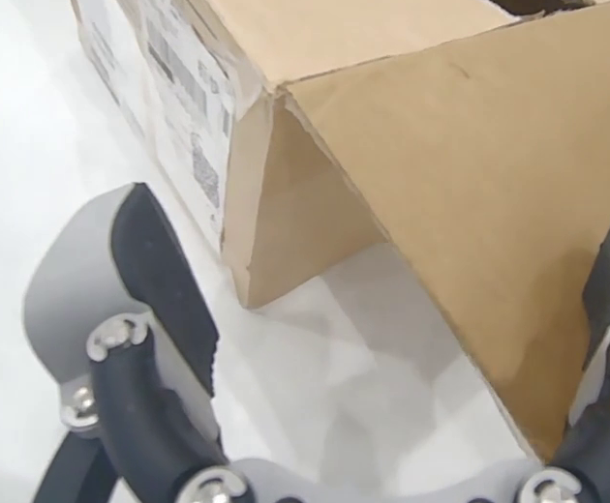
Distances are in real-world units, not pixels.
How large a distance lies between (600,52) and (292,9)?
0.138 metres

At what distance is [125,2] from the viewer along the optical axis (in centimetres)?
20.9

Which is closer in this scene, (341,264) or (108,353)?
(108,353)

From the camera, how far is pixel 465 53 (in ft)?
0.520

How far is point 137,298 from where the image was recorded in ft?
0.296

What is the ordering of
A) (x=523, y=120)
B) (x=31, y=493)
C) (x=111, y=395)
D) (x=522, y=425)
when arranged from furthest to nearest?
(x=31, y=493), (x=523, y=120), (x=522, y=425), (x=111, y=395)

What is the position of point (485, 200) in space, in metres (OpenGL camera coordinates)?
(0.052, 0.014, -0.127)

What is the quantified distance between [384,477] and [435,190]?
16.7 centimetres

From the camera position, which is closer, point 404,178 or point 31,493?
point 404,178

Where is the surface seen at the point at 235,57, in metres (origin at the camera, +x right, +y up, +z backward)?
(-0.022, 0.061, -0.143)

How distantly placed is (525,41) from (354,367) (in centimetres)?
18.3

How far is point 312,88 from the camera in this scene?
136 mm

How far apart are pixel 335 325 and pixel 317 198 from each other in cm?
9.5

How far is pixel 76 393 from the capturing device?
86 mm

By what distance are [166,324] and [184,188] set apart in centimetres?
17.6

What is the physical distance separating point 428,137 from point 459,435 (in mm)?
179

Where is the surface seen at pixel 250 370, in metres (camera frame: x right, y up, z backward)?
(-0.027, -0.060, -0.250)

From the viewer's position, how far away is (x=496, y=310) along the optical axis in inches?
4.34

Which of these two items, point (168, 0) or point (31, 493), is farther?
point (31, 493)

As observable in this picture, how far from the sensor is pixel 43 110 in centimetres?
30.6

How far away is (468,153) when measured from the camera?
5.39 inches

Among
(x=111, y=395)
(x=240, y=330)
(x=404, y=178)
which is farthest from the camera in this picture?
(x=240, y=330)

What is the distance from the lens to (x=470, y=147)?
0.138m
